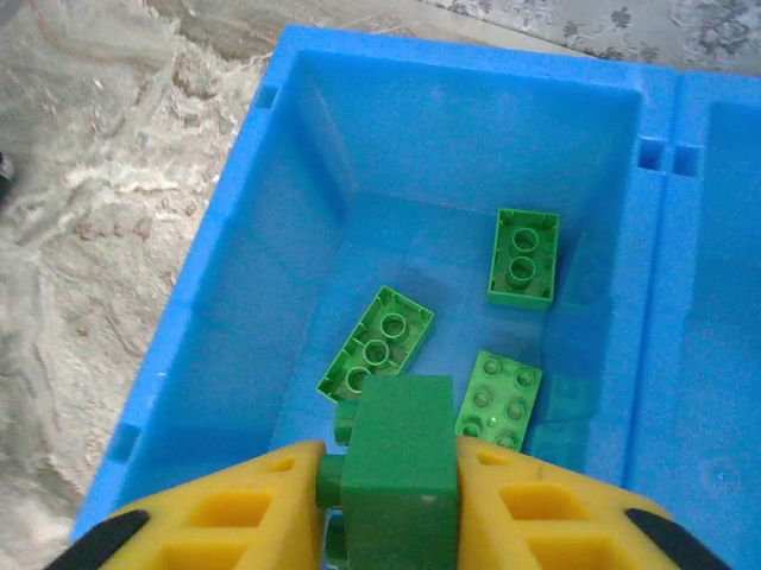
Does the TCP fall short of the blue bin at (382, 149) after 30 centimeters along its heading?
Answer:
No.
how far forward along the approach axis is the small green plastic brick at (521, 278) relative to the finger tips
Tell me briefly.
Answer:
15.2 centimeters or so.
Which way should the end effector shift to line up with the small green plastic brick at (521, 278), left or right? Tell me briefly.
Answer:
From what I can see, right.
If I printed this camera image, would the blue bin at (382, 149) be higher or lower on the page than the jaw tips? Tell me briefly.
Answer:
The blue bin at (382, 149) is higher in the camera image.
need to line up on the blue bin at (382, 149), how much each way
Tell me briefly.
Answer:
Roughly 0.0 centimeters to the left and 3.4 centimeters up.
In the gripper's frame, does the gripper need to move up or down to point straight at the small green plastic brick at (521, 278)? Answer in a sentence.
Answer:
In the tool frame, pointing straight at the small green plastic brick at (521, 278) requires the gripper to move down.
